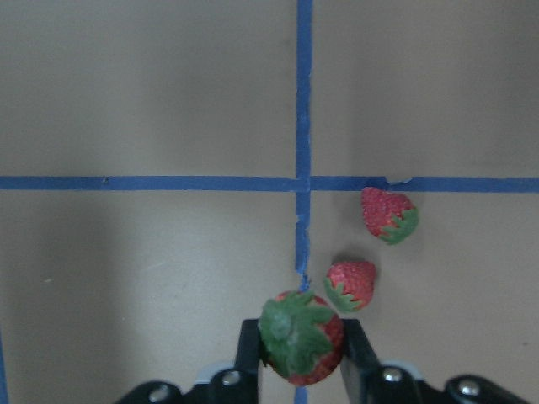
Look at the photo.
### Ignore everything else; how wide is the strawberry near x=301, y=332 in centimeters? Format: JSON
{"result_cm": 2.9}

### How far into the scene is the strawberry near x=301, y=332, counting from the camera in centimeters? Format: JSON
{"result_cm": 13.0}

